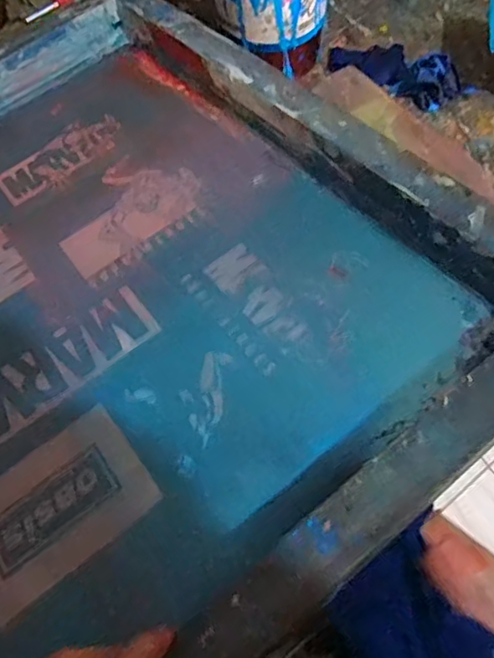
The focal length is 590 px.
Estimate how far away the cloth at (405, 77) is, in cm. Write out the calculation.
Edges: (326, 61), (471, 90)
Real size ≈ 14.4 cm
Size in the image = √((471 - 326)² + (90 - 61)²) = 148 px
Depth = focal length × real size / size in the image = 590 × 14.4 / 148 = 57.4 cm
